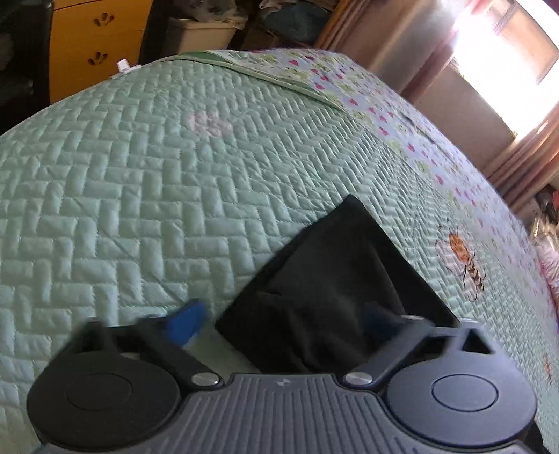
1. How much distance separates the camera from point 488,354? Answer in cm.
5.6 cm.
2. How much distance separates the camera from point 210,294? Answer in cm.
15.6 cm.
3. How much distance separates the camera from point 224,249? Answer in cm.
17.8 cm.
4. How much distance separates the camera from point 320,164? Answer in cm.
29.2 cm.
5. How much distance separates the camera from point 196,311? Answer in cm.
11.9 cm.
